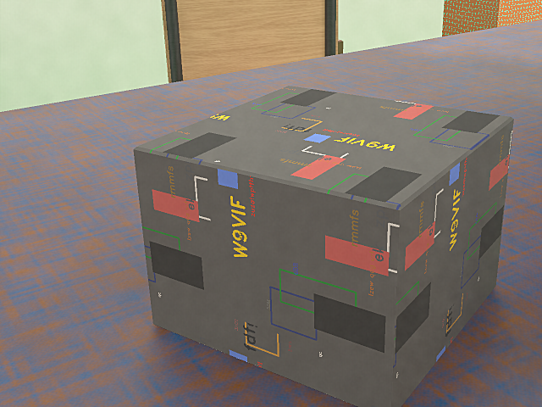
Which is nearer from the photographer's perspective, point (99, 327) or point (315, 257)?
point (315, 257)

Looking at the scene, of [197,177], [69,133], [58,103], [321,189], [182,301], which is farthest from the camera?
[58,103]

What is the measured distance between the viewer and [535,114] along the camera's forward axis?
1.417 feet

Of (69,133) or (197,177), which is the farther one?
(69,133)

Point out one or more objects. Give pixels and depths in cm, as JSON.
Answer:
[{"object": "box", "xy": [326, 235], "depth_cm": 17.8}]

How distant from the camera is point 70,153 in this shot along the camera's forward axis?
1.294 feet

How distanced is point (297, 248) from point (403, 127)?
5.8 centimetres

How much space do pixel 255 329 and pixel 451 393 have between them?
0.188 ft

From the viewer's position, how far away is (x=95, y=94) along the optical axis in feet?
11.465

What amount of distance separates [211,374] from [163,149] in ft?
0.219

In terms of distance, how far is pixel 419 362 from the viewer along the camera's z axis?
19.7 centimetres

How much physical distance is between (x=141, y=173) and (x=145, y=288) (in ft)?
0.198

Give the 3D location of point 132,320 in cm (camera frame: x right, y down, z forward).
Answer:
(-4.6, 3.9, 23.7)

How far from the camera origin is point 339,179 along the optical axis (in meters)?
0.180

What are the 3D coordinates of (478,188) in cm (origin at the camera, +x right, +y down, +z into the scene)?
(6.1, -0.4, 20.9)

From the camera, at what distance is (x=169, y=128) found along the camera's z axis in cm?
43.0

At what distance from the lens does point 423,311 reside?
0.191 metres

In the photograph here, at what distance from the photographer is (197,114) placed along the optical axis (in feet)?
1.492
